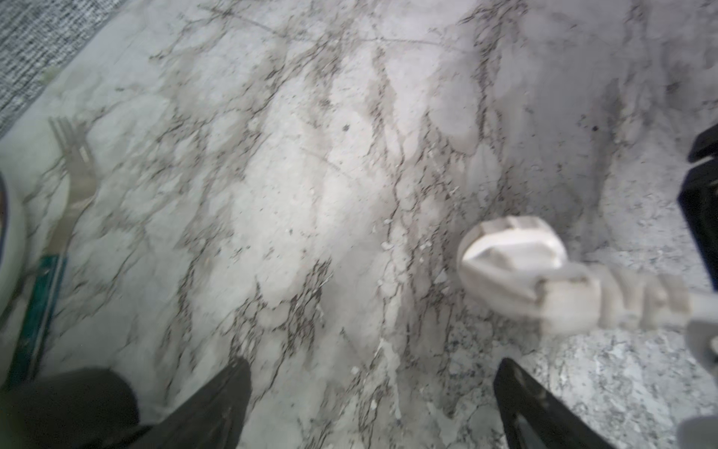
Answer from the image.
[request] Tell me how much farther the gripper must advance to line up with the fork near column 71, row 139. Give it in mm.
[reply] 168 millimetres
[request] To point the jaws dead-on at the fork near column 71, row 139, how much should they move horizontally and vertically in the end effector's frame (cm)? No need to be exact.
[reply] 26 centimetres to the left, 5 centimetres up
